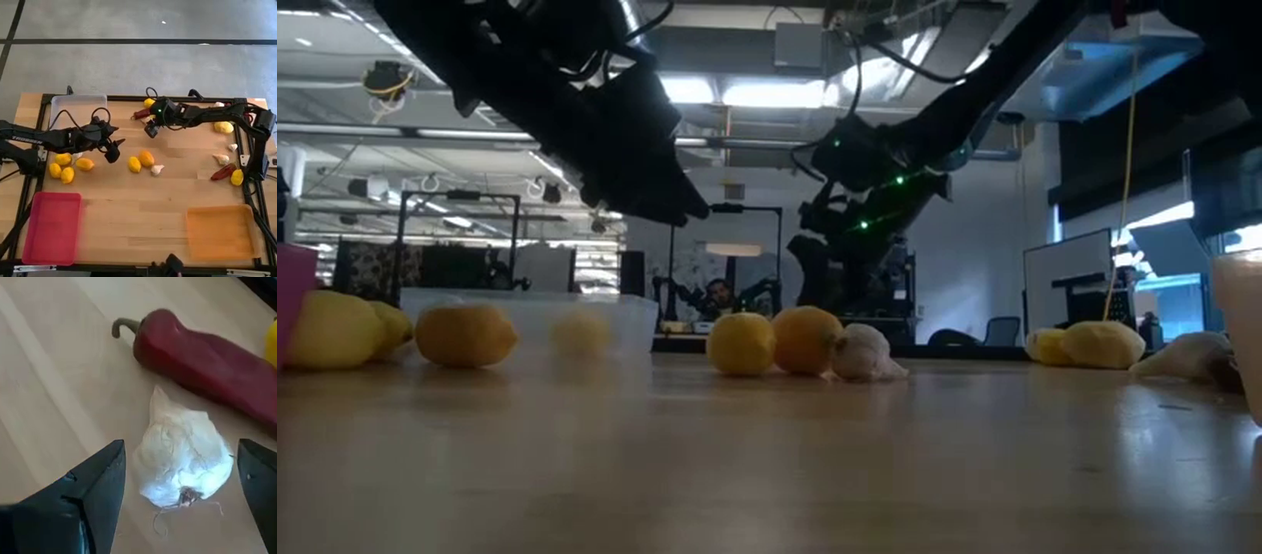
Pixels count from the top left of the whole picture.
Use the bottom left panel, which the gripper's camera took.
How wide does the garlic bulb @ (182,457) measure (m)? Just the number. 0.042
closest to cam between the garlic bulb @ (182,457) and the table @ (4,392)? garlic bulb
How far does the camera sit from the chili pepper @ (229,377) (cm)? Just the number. 13.4
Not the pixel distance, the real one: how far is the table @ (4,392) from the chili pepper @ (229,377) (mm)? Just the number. 138
